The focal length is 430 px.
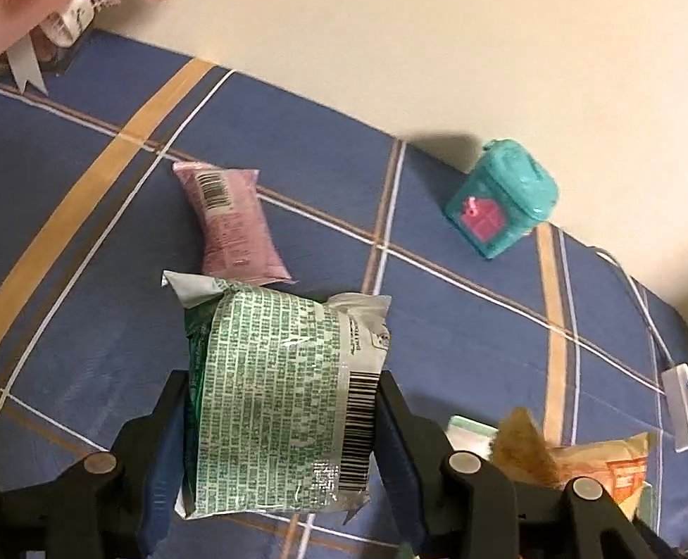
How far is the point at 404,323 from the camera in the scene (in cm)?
33.4

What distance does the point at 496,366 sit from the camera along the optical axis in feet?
1.157

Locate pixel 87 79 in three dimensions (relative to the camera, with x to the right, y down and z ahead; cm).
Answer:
(-24.2, -19.6, 33.4)

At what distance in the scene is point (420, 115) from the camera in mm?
434

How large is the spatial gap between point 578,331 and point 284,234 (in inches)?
13.10

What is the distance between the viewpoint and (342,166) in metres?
0.397

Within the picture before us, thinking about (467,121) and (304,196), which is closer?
(304,196)

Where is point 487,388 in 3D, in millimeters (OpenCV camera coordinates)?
(120, 89, 337)

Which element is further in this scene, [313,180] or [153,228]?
[313,180]

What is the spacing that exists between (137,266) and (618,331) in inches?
20.95

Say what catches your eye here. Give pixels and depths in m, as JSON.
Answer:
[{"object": "pink packet", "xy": [229, 224], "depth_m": 0.275}]

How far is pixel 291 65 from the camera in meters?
0.409

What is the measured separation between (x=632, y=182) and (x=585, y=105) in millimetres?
128

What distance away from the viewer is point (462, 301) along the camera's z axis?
37.2cm

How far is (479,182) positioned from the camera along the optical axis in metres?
0.376

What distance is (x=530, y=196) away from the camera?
0.357 meters

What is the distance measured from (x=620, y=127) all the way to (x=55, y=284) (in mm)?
547

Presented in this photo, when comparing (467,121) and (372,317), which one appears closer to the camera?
(372,317)
